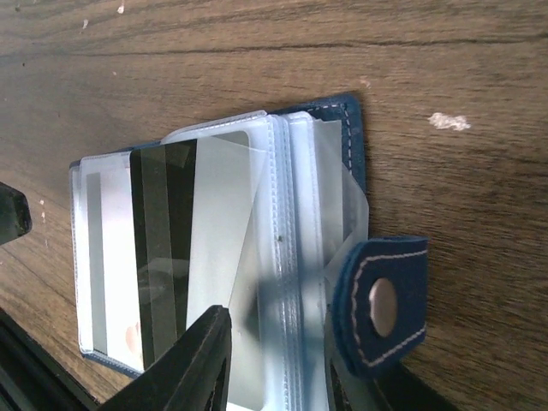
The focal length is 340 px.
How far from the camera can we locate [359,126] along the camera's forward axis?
94 millimetres

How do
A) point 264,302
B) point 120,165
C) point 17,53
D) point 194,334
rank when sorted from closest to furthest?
point 194,334, point 264,302, point 120,165, point 17,53

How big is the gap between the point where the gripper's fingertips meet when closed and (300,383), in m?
0.02

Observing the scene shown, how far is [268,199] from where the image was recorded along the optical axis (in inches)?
3.75

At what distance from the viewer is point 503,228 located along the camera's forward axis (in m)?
0.08

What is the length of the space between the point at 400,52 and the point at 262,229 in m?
0.06

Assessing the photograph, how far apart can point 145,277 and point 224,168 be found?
5.8cm

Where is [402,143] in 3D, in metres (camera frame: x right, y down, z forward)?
(0.035, -0.017, 0.090)

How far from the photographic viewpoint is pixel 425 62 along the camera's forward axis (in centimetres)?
8.7

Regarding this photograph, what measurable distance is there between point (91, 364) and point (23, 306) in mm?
88

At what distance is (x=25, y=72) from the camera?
8.68 inches

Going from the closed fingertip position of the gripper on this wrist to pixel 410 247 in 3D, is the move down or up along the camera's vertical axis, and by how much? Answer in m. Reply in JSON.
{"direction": "up", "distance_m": 0.026}

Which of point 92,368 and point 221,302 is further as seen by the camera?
point 92,368

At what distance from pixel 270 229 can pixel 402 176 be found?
0.04m

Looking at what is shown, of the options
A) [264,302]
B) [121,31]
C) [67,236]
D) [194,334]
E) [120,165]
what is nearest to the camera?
[194,334]

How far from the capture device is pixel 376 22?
0.09 m

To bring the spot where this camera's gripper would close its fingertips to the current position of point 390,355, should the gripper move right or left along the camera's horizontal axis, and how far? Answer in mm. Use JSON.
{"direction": "right", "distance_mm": 19}

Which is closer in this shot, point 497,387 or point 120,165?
point 497,387

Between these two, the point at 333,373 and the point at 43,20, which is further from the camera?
the point at 43,20

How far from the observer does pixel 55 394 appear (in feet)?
0.67

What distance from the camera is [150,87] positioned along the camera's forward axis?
5.85 inches

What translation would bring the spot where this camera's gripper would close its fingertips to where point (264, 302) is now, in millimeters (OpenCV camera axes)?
(-4, -6, 3)

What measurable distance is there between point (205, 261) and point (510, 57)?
0.328 ft

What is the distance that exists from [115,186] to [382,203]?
0.11m

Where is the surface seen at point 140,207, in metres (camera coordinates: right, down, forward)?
(-0.051, 0.001, 0.130)

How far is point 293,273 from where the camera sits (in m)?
0.09

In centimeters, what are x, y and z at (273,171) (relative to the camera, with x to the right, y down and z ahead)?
(0.0, -0.9, 9.4)
